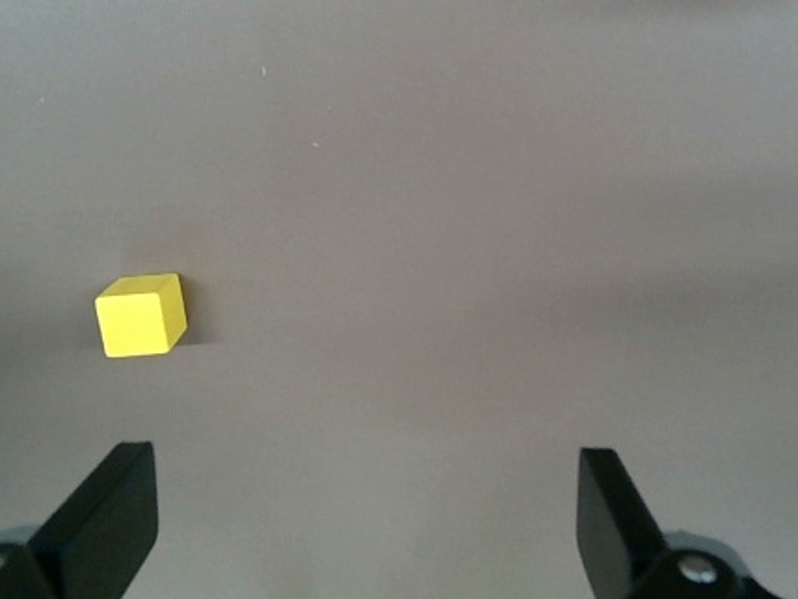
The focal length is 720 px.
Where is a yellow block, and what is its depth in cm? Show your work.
Pixel: (142, 307)
Edge pixels: (98, 319), (185, 311)
Apparent span = √((185 − 98)² + (319 − 311)²) = 87 px
Real span ≈ 6.5 cm
Distance = focal length × real span / apparent span = 720 × 6.5 / 87 = 53.8 cm
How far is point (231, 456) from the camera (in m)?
0.622
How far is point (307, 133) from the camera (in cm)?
56.1
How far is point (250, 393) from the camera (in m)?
0.609
